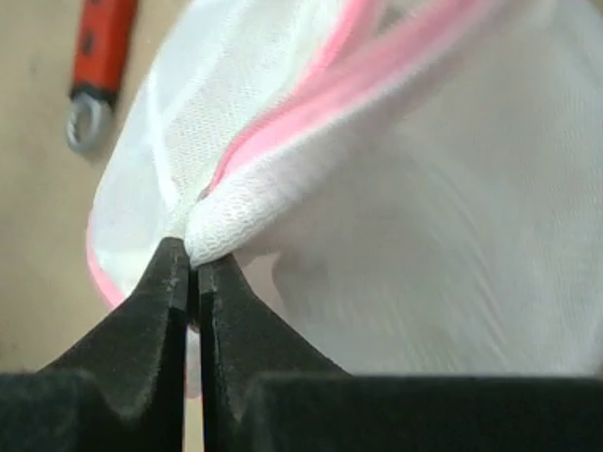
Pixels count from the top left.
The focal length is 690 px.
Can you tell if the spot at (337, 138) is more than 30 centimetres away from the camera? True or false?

false

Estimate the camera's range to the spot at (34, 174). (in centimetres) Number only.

38.8

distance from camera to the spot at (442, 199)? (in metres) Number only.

0.167

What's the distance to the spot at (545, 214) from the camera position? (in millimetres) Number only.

171

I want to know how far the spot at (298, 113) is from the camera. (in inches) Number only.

4.8

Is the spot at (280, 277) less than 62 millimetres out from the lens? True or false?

false

